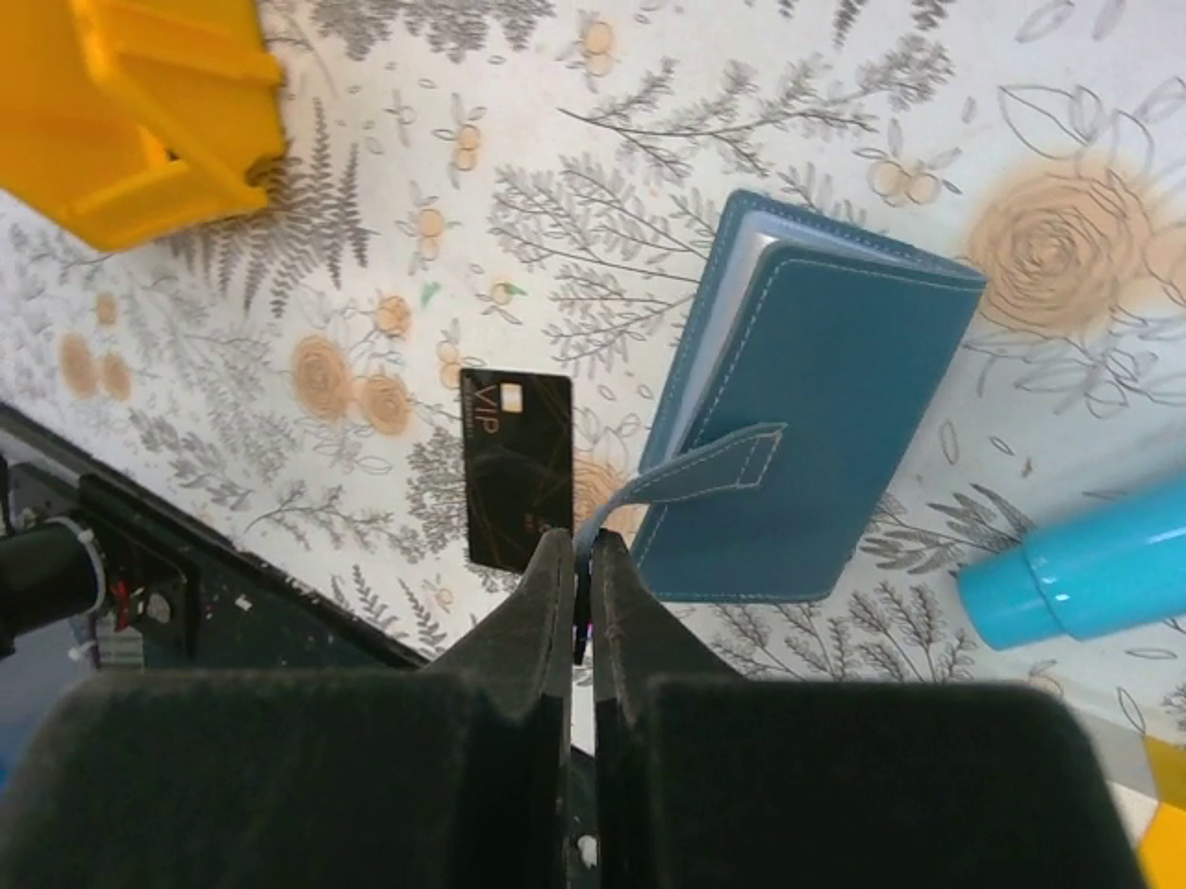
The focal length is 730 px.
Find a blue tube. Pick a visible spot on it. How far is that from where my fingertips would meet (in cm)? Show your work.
Where the fingertips would meet: pixel (586, 548), depth: about 14.9 cm
Blue tube: pixel (1105, 573), depth: about 17.7 cm
Forward = object depth - fingertip depth = 17.7 - 14.9 = 2.8 cm
Right of the fingertips: about 12.7 cm
Down from the fingertips: about 1.0 cm
Distance = sqrt(forward^2 + right^2 + down^2) = sqrt(2.8^2 + 12.7^2 + 1.0^2) = 13.0 cm
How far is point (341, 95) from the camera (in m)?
0.294
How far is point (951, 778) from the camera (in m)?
0.031
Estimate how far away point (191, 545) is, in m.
0.432
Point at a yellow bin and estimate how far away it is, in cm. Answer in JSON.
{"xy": [138, 102], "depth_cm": 25.3}
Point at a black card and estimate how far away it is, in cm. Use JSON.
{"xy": [516, 415], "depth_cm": 28.8}
